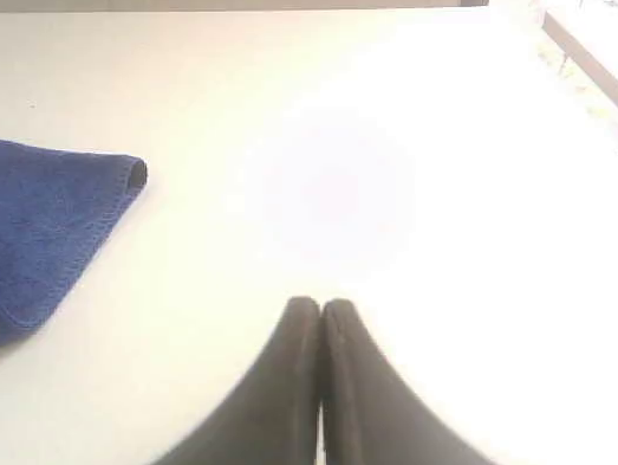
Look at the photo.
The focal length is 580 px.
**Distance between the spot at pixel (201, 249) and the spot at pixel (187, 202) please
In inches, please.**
About 2.0 inches

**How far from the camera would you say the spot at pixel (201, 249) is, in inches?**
About 14.4 inches

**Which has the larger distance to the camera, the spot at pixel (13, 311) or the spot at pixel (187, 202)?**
The spot at pixel (187, 202)

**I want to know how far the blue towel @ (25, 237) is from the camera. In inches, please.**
About 14.0 inches

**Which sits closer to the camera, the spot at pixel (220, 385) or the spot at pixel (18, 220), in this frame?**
The spot at pixel (220, 385)

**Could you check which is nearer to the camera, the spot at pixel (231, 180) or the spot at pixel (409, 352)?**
The spot at pixel (409, 352)

